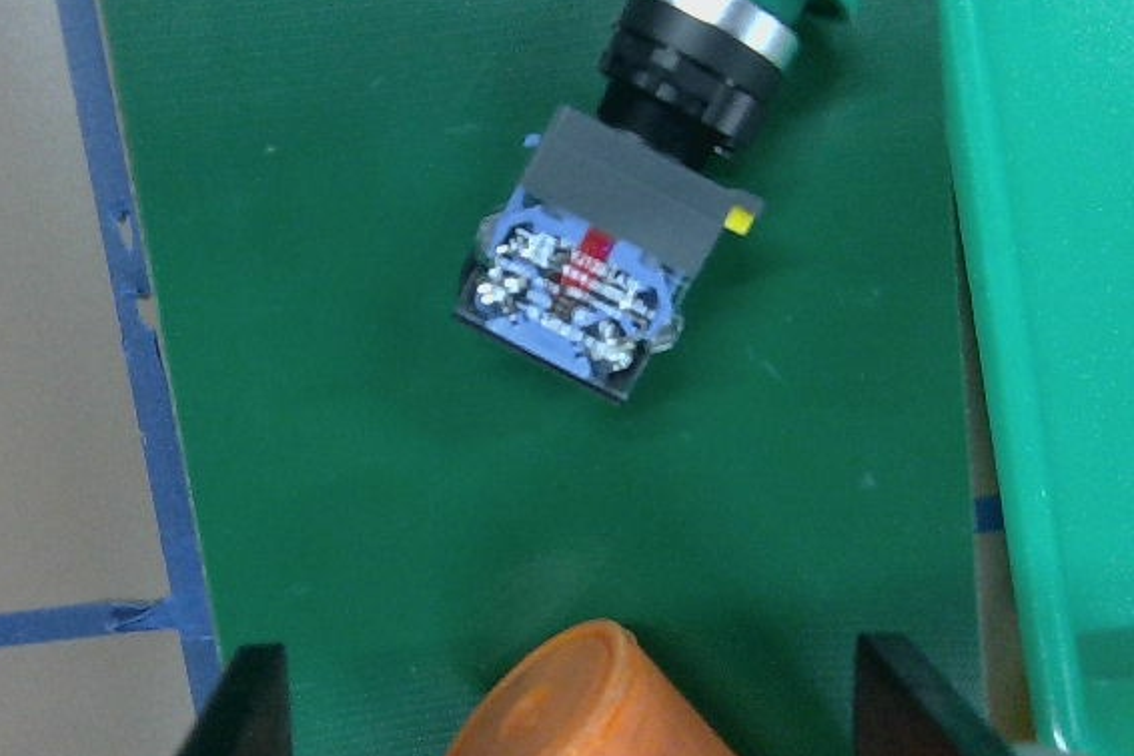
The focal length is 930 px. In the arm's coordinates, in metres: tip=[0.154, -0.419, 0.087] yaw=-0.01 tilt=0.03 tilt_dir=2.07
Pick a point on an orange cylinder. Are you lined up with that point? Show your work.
Orange cylinder: pixel (602, 726)
Spot straight below the gripper: (560, 619)
Gap right in the image: about 0.005 m
Gap up in the image: about -0.007 m
Image right, in the arm's axes = (cos(yaw), sin(yaw)) = (cos(-0.01), sin(-0.01)) = (1.000, -0.010)
Image up, in the arm's axes = (-sin(yaw), cos(yaw)) = (0.010, 1.000)
Move = gap right * image right + gap up * image up = 0.005 * (1.000, -0.010) + (-0.007) * (0.010, 1.000) = (0.005, -0.007) m
New position = tip + move = (0.154, -0.419) + (0.005, -0.007) = (0.159, -0.426) m
Length of the move = sqrt(0.005^2 + (-0.007)^2) = 0.009 m
Lined up (within 0.02 m)? 0.009 < 0.02, so yes
